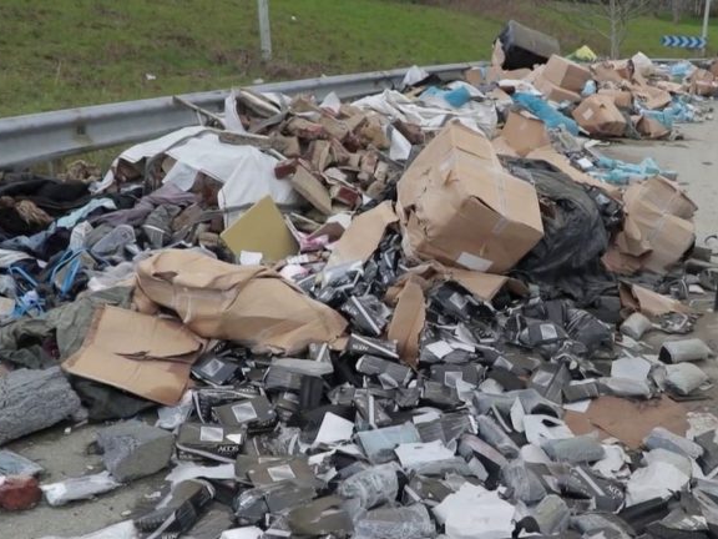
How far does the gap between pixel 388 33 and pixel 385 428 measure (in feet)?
63.2

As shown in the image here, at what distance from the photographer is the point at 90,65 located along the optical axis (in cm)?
1134

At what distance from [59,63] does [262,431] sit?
29.9 feet

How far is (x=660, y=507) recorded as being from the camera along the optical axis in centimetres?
279

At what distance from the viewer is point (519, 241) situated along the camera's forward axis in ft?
14.5

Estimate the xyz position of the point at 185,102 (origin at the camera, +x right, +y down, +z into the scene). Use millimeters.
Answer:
(-1564, -1500, 7267)

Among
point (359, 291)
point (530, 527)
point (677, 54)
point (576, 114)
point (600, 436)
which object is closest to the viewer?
point (530, 527)

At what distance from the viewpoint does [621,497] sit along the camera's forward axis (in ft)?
9.47

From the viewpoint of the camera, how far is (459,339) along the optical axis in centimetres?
407

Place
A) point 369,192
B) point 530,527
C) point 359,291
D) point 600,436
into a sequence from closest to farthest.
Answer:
point 530,527
point 600,436
point 359,291
point 369,192

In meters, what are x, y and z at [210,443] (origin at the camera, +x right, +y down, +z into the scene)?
(-0.58, 0.68, 3.16)

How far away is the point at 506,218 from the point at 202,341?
1723 mm

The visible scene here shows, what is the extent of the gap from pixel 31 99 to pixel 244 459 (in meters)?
7.28

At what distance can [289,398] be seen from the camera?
11.5ft

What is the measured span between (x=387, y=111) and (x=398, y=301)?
15.7 feet

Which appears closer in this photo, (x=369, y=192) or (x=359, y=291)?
(x=359, y=291)

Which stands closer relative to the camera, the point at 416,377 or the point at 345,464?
the point at 345,464

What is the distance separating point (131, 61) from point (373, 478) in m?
10.6

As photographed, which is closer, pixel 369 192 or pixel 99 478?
pixel 99 478

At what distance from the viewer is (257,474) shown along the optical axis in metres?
2.97

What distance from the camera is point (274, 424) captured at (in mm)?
3404

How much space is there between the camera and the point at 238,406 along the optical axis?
3418 mm

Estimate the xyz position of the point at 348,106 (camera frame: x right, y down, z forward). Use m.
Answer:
(-0.11, -1.66, 8.14)
